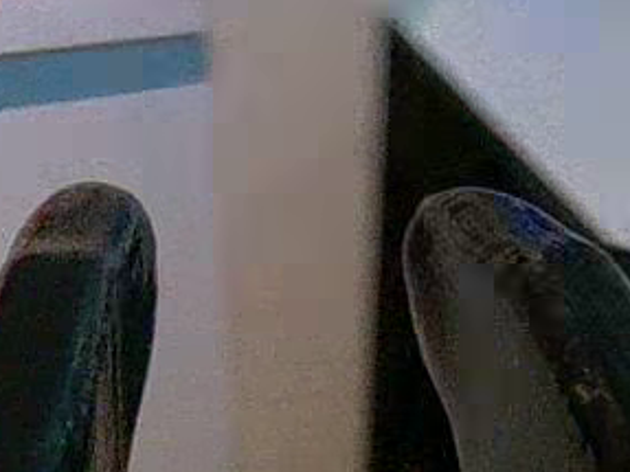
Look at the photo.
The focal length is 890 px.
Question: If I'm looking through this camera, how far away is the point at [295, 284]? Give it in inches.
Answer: about 22.8 in

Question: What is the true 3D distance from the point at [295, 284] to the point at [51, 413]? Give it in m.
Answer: about 0.516 m

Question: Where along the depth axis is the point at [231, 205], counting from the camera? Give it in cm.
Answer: about 53.4 cm

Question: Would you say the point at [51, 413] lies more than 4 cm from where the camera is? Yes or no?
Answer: yes

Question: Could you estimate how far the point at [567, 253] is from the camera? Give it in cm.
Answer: about 8.3 cm

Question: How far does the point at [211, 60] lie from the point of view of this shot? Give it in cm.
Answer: about 47.2 cm

